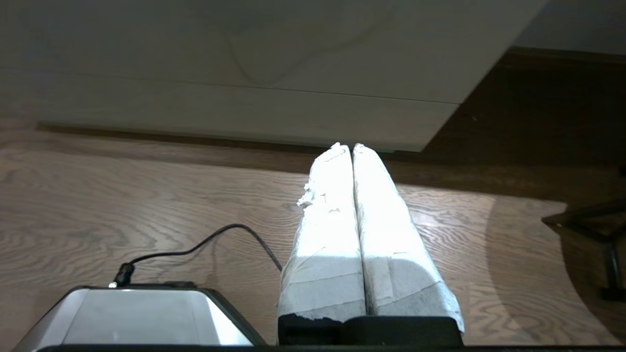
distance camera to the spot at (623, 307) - 0.81 meters
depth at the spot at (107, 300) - 0.59 meters
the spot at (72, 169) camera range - 0.94 meters
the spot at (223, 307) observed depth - 0.59 meters
